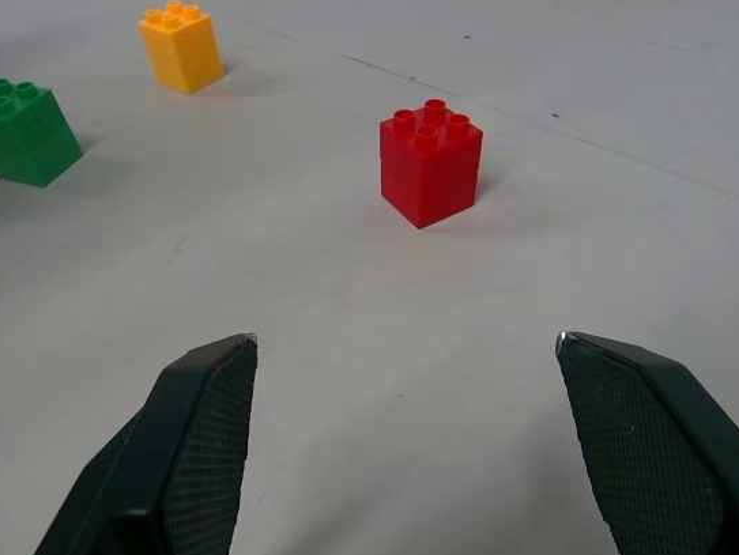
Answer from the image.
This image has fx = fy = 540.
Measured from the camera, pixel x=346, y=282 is 203 millimeters away.
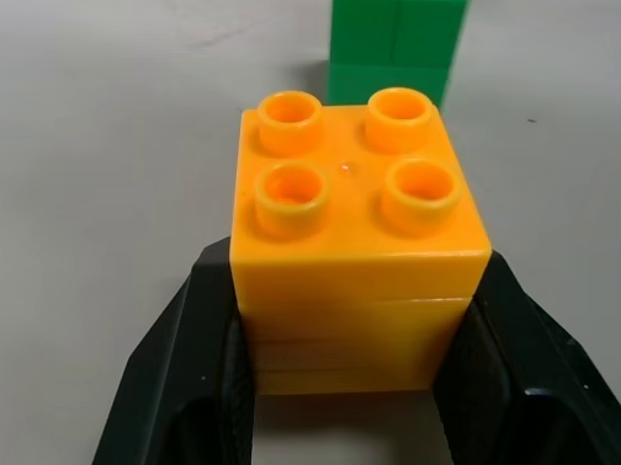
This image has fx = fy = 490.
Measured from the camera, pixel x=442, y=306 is 69 millimeters away.
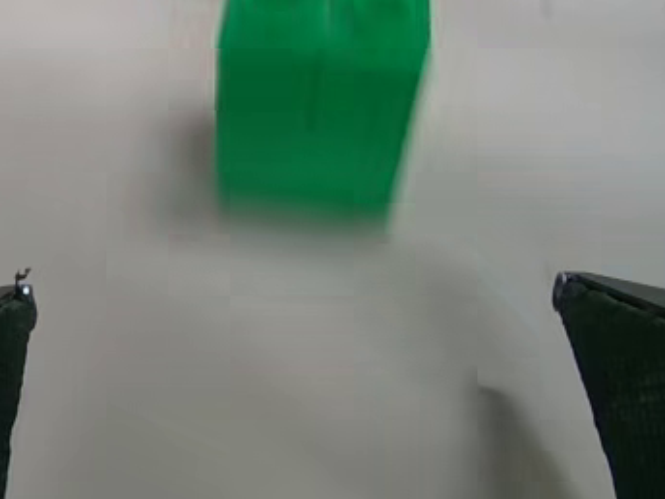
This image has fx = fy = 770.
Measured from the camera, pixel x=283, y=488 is 107 millimeters away.
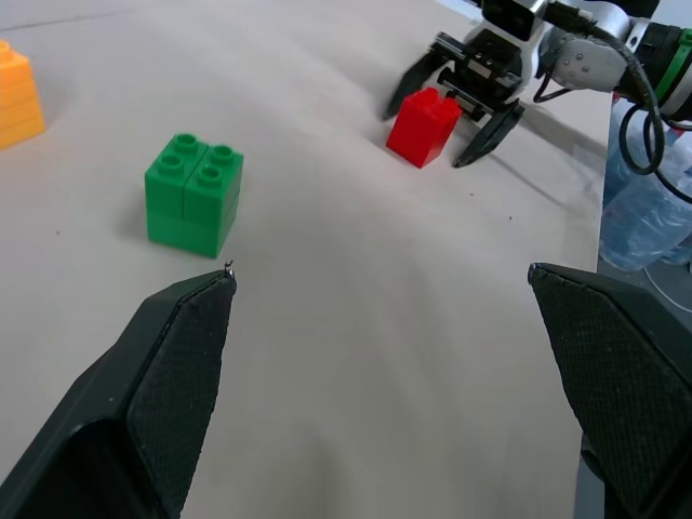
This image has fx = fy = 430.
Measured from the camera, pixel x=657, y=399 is 61 millimeters away.
